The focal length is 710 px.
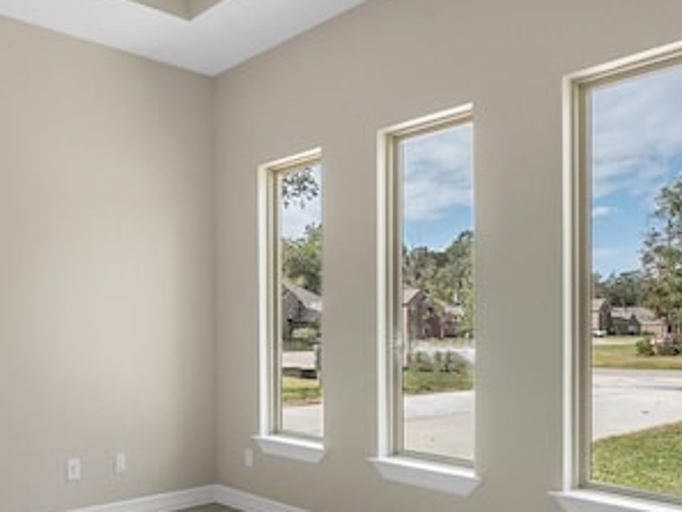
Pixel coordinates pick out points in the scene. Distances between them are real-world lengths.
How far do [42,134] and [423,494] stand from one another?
3.08 meters

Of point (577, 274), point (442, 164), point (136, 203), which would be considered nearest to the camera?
point (577, 274)

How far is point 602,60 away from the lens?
324 centimetres

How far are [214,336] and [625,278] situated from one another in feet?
9.50

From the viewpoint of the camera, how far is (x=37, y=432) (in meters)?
4.05

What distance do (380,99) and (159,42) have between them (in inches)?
61.7

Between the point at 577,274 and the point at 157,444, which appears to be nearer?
the point at 577,274

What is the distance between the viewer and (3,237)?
4.01 m

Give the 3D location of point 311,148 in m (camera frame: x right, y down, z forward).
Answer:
(-0.21, -0.66, 4.54)

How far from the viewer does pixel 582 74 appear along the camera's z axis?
3350mm

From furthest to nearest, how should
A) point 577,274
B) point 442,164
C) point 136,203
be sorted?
point 136,203, point 442,164, point 577,274

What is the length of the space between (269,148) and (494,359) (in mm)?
2174

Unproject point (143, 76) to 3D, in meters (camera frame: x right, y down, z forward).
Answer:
(-1.37, -1.21, 4.85)

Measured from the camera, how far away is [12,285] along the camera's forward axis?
4.03 metres

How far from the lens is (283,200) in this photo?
4924mm

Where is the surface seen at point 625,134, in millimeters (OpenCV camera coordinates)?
(1197, -507, 3305)

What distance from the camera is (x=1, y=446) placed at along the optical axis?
153 inches

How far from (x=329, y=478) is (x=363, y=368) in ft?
2.39

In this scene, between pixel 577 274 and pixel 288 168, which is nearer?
pixel 577 274

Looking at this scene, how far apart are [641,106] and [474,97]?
0.76 m

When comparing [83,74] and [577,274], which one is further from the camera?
[83,74]

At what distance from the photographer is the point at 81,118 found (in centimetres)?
448
